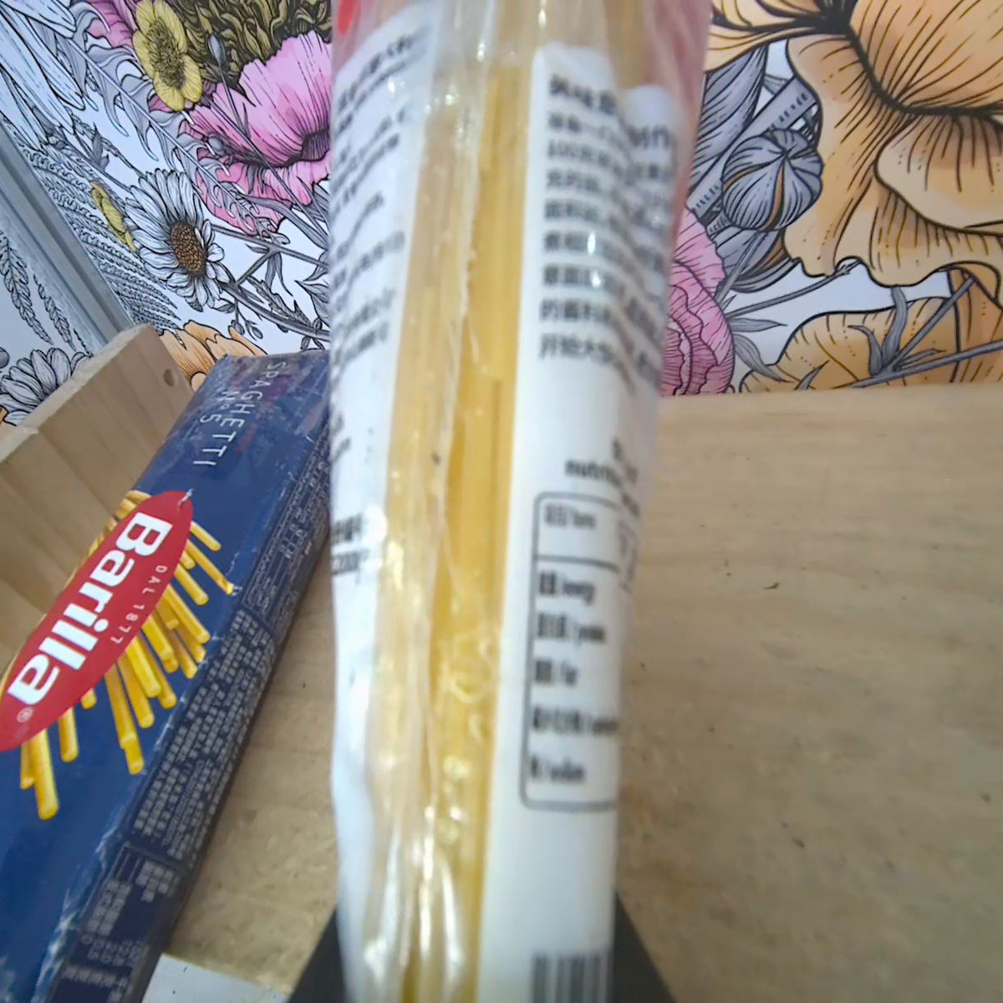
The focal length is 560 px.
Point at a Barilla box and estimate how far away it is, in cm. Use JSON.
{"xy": [16, 896], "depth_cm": 11.1}
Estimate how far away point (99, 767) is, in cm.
12.8
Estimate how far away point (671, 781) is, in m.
0.134
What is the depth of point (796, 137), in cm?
29.8
